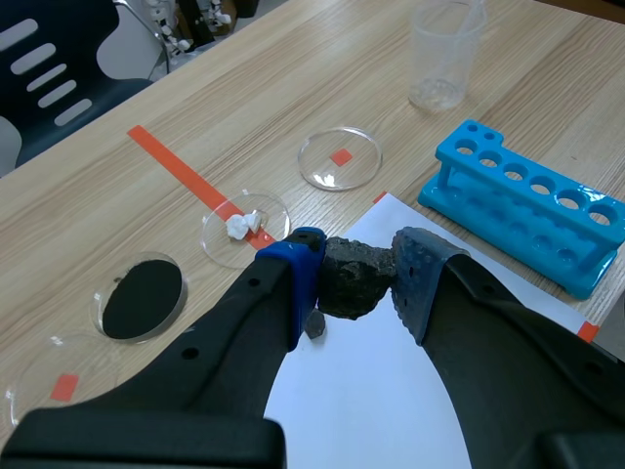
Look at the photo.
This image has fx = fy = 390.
**What's the distance from my viewpoint to the lumpy dark mineral at pixel <353, 279>?**
Around 0.117 m.

**If I'm looking through this camera, how far away is the point at <282, 143>?**
Around 0.437 m.

**Is distance camera to the point at <145, 253> smaller than 0.19 m?**
No.

**Can you tell if the point at <470, 186> is closer to the camera than the point at <280, 37>?**
Yes.

**Range to the point at <28, 340>?**
Around 0.338 m.

